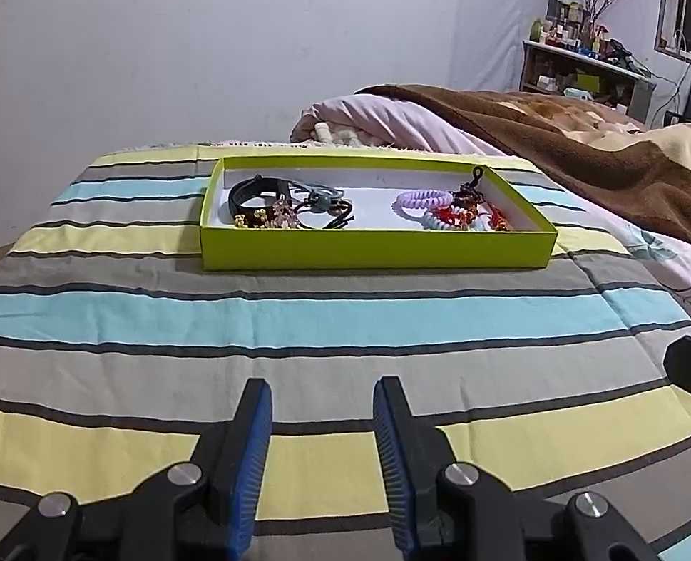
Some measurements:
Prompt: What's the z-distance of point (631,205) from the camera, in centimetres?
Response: 64.1

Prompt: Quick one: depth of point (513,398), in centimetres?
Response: 22.7

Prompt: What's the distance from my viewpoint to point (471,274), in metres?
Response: 0.326

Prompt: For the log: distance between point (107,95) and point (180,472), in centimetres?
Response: 131.8

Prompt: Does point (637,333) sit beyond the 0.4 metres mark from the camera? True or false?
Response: False.

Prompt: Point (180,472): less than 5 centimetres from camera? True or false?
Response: False.

